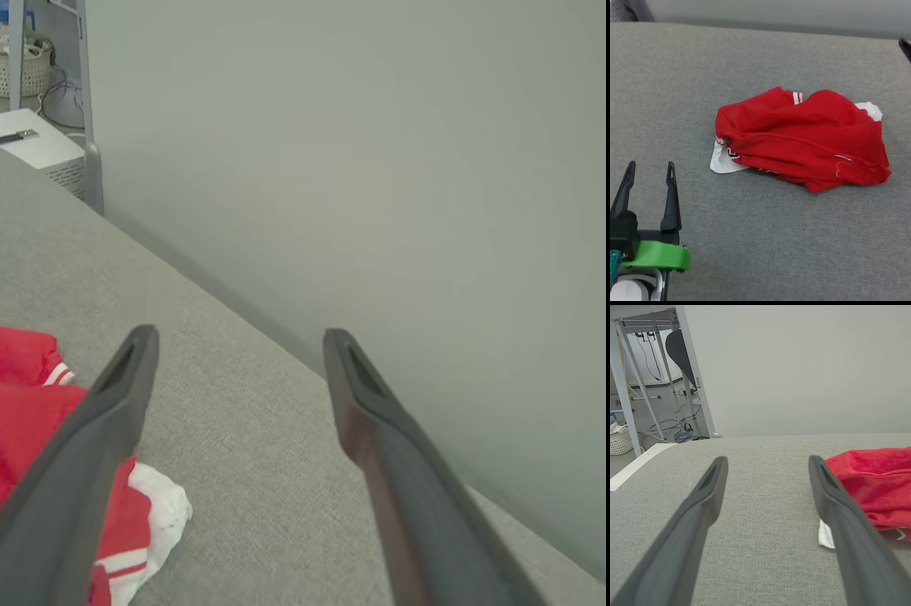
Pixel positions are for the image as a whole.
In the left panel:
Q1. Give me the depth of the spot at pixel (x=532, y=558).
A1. About 13.6 inches.

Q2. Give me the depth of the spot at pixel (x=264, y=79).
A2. About 18.1 inches.

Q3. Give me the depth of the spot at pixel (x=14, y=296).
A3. About 12.5 inches.

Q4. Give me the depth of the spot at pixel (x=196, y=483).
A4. About 10.7 inches.

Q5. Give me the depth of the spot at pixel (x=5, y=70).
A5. About 44.5 inches.

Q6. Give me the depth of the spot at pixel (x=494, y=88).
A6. About 13.6 inches.

